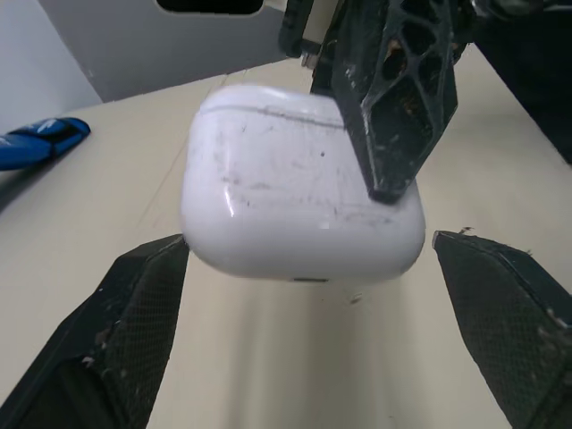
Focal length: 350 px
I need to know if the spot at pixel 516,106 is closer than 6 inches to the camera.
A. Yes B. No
B
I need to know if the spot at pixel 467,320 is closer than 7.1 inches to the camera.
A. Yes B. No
A
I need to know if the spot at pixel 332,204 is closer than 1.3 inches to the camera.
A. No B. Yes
A
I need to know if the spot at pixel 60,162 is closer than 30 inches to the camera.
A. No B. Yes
B
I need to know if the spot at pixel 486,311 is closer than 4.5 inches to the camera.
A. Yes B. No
A
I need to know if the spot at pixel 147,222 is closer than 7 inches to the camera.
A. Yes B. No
B
